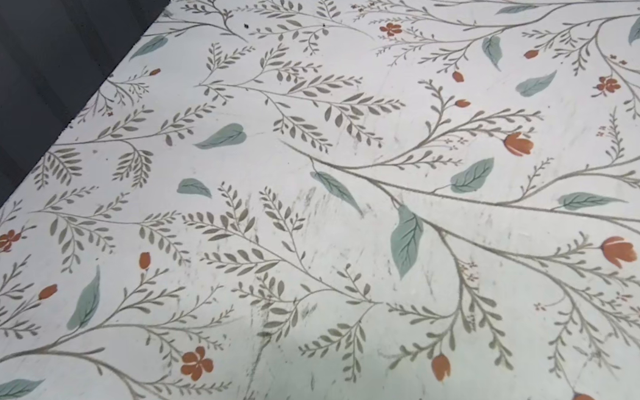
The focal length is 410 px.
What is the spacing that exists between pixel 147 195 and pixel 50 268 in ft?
0.202

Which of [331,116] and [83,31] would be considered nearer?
[331,116]

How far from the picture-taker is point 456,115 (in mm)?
254

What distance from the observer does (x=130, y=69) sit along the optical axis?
31.5 centimetres

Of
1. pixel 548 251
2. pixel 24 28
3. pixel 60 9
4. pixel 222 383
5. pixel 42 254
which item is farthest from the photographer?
pixel 60 9

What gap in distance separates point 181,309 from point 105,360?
0.130 feet

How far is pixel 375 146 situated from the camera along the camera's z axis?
24.7 cm

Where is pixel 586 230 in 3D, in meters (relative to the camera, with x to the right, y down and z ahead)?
(0.130, 0.015, 0.199)

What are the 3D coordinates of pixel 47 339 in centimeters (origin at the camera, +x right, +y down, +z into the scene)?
(-13.2, 6.4, 19.3)

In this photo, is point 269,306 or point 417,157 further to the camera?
point 417,157

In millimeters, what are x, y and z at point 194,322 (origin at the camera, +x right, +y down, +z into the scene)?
(-60, 56, 191)

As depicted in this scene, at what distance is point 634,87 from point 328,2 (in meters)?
0.216

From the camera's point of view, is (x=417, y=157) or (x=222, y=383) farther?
(x=417, y=157)

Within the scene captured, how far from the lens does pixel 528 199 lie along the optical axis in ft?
0.700

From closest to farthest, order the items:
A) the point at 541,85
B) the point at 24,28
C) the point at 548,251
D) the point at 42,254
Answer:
the point at 548,251 < the point at 42,254 < the point at 541,85 < the point at 24,28

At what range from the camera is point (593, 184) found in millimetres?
215

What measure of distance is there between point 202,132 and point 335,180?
95mm

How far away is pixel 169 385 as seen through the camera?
0.174 m

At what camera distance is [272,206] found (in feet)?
0.747

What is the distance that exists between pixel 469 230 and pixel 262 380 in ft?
0.398

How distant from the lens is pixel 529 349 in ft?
0.552

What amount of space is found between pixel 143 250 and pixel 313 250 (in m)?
0.092

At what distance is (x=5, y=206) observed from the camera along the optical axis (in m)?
0.248
